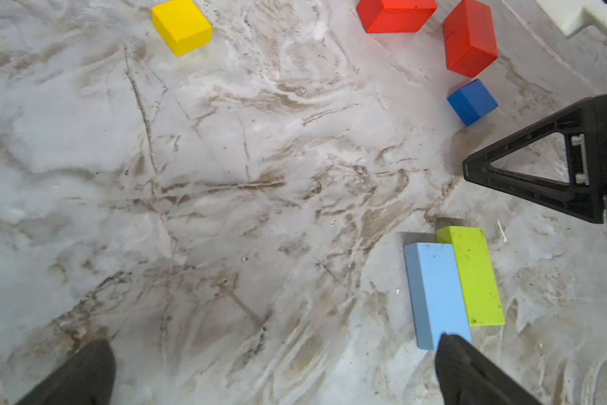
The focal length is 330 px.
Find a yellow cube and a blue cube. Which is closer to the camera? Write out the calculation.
Yellow cube: pixel (184, 27), depth ≈ 22.5 cm
Blue cube: pixel (472, 102), depth ≈ 28.1 cm
Comparison: 22.5 < 28.1
Answer: yellow cube
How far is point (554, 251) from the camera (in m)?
0.27
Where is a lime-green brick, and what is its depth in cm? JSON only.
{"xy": [465, 237], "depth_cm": 22.9}
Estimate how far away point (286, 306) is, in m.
0.19
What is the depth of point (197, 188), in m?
0.20
